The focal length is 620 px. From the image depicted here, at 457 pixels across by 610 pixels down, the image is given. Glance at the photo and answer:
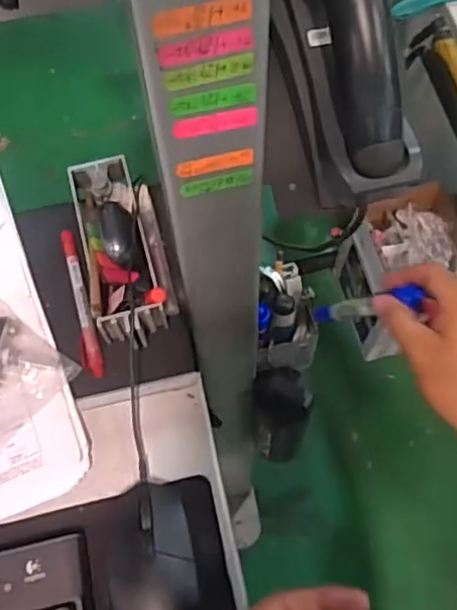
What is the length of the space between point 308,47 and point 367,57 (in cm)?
5.3

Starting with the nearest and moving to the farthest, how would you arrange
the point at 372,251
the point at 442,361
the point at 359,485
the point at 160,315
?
the point at 442,361, the point at 160,315, the point at 372,251, the point at 359,485

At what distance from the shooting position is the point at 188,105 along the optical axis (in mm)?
300

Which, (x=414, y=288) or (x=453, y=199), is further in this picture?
(x=453, y=199)

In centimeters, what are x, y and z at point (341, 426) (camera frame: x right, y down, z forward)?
(27.9, 29.6, 157.1)

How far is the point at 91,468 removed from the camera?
0.480 metres

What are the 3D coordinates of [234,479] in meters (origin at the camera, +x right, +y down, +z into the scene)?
(0.013, 0.354, 1.326)

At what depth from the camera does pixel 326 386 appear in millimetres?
1578

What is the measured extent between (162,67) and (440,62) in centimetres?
105.8

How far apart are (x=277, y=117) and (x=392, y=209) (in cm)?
104.1

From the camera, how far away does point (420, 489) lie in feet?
4.947

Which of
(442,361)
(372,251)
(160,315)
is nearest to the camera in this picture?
(442,361)

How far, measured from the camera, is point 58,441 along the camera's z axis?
47.6cm

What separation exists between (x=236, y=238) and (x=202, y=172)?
0.078 metres

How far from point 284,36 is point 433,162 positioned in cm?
113.7

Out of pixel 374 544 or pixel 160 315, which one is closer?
pixel 160 315

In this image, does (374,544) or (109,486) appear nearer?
(109,486)

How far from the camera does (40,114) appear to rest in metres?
1.962

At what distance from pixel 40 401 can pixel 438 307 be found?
31.2 centimetres

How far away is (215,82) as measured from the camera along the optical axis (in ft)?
0.949

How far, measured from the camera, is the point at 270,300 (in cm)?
65.9

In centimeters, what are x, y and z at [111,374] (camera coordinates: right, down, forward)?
(-9.4, 5.4, 50.7)

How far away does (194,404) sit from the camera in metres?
0.495
